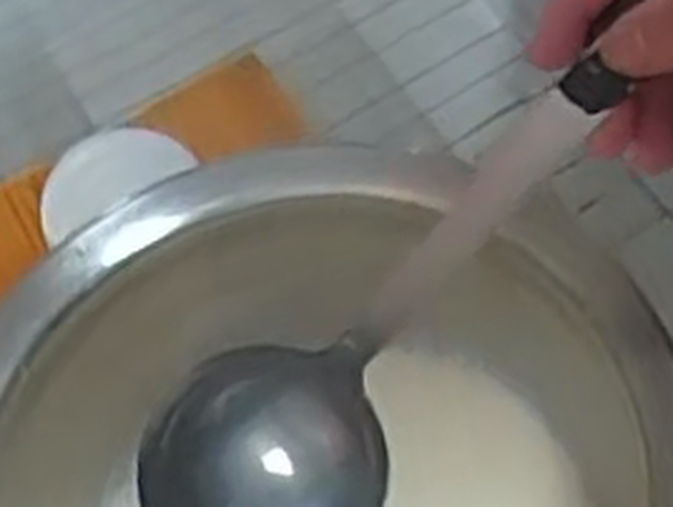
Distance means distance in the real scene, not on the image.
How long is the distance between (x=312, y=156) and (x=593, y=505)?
0.661 ft

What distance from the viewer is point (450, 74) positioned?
5.400 ft

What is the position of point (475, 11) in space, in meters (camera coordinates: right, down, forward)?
(0.159, -0.277, 1.667)

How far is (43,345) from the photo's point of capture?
612mm

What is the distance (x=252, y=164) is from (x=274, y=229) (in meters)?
0.032

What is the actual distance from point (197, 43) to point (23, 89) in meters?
0.205

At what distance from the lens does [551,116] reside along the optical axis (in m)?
0.486

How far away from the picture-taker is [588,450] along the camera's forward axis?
667 millimetres

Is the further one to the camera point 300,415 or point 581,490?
point 581,490

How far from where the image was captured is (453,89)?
1.643 m

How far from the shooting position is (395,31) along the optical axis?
1.670m

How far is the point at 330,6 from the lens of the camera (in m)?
1.692

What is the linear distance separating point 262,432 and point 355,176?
0.122 meters

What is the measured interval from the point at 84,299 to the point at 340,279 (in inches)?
4.85

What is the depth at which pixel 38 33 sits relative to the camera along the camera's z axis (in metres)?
1.743

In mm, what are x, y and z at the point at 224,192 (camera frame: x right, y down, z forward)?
(-46, -26, 624)

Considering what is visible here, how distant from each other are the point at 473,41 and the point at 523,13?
70mm

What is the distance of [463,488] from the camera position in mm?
659

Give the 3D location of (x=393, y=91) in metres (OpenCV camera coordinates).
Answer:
(0.064, -0.184, 1.663)
